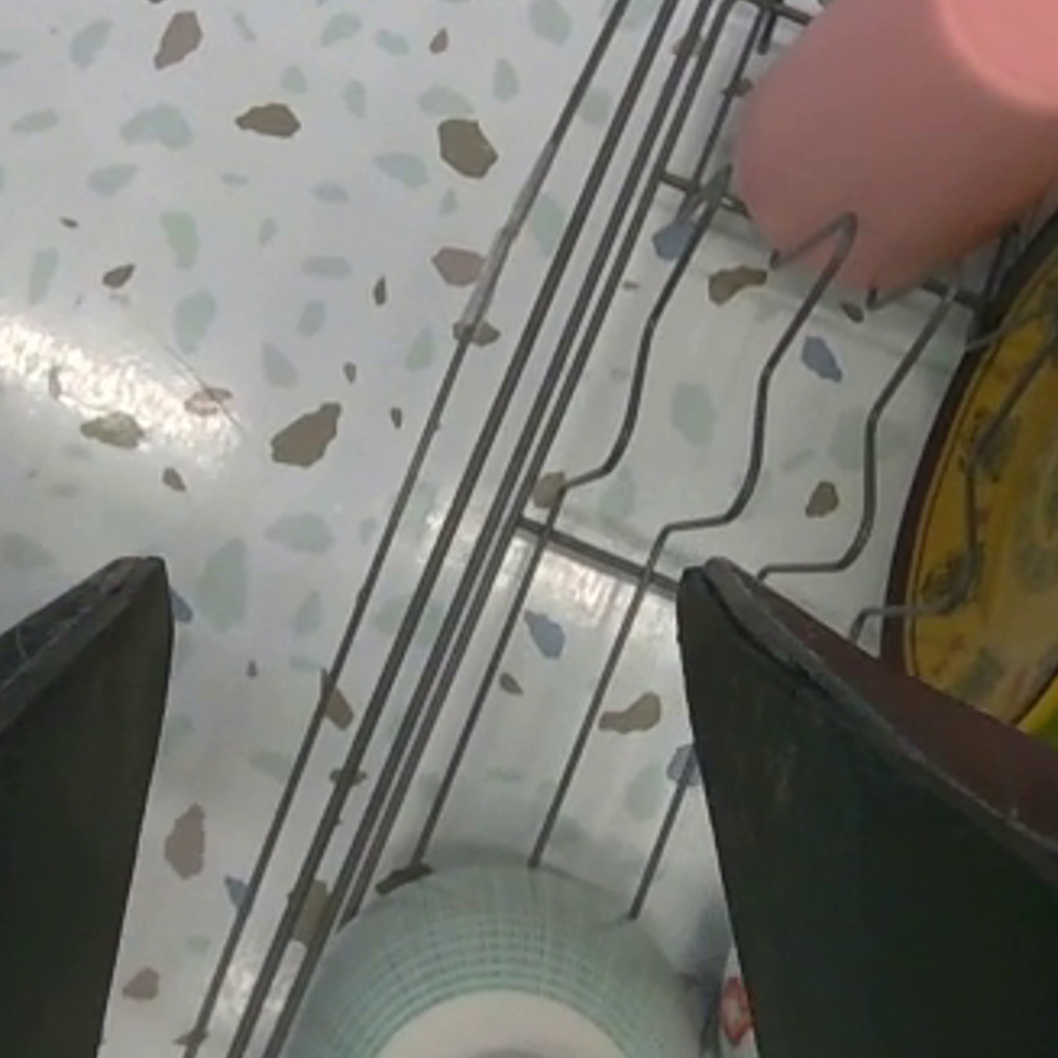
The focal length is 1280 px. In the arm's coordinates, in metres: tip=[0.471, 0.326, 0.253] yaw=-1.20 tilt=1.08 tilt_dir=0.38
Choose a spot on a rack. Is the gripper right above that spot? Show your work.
Rack: at (567, 512)
Spot straight below the gripper: (438, 655)
Offset right in the image ≈ 0.039 m
Offset up in the image ≈ 0.042 m
Image right, in the arm's axes = (cos(yaw), sin(yaw)) = (cos(-1.20), sin(-1.20)) = (0.362, -0.932)
Image up, in the arm's axes = (-sin(yaw), cos(yaw)) = (0.932, 0.362)
Move = offset right × image right + offset up × image up = 0.039 × (0.362, -0.932) + 0.042 × (0.932, 0.362) = (0.053, -0.021) m
New position = tip + move = (0.471, 0.326) + (0.053, -0.021) = (0.524, 0.305) m
Distance to move = √(0.053² + (-0.021)²) = 0.057 m
Lined up (within 0.02 m)? 0.057 ≥ 0.02, so no
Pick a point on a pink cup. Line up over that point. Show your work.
Pink cup: at (969, 69)
Spot straight below the gripper: (438, 655)
Offset right in the image ≈ 0.113 m
Offset up in the image ≈ 0.117 m
Image right, in the arm's axes = (cos(yaw), sin(yaw)) = (cos(-1.20), sin(-1.20)) = (0.362, -0.932)
Image up, in the arm's axes = (-sin(yaw), cos(yaw)) = (0.932, 0.362)
Move = offset right × image right + offset up × image up = 0.113 × (0.362, -0.932) + 0.117 × (0.932, 0.362) = (0.150, -0.063) m
New position = tip + move = (0.471, 0.326) + (0.150, -0.063) = (0.621, 0.263) m
Distance to move = √(0.150² + (-0.063)²) = 0.163 m
Lined up before the move (within 0.02 m)? 0.163 ≥ 0.02, so no
